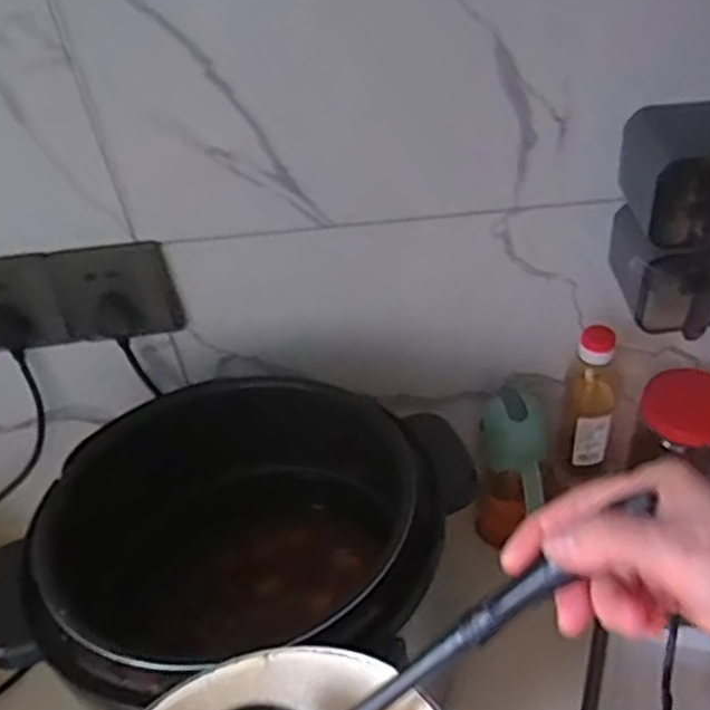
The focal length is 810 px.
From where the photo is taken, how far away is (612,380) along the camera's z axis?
2.705 feet

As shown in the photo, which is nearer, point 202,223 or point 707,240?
point 707,240

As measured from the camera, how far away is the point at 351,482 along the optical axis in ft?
2.335

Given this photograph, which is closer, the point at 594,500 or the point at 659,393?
the point at 594,500

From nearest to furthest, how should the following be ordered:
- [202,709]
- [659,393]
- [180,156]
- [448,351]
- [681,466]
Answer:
[681,466] < [202,709] < [180,156] < [659,393] < [448,351]

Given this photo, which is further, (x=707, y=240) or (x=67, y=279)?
(x=67, y=279)

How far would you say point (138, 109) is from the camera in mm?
637

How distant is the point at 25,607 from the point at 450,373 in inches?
17.25

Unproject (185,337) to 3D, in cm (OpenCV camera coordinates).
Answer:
(-14.8, -1.2, 76.9)

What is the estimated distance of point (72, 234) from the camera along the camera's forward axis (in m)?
0.691

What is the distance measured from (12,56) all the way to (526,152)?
373 millimetres

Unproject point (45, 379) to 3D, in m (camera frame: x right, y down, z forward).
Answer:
(-0.275, 0.026, 0.790)

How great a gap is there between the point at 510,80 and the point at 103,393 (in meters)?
0.461

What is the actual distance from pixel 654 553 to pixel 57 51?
0.517 metres

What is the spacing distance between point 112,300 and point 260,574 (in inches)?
10.54

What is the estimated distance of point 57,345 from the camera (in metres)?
0.768

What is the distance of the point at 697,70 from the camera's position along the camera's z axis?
811 mm

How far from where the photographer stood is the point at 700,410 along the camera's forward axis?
0.748 m

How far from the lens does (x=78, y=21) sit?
0.599m

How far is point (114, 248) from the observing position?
70.0 cm

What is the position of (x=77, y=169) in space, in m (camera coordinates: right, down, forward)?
(-0.202, -0.135, 0.661)

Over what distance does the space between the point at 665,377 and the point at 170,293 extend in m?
0.458

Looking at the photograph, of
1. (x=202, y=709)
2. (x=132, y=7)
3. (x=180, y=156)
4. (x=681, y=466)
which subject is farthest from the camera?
(x=180, y=156)
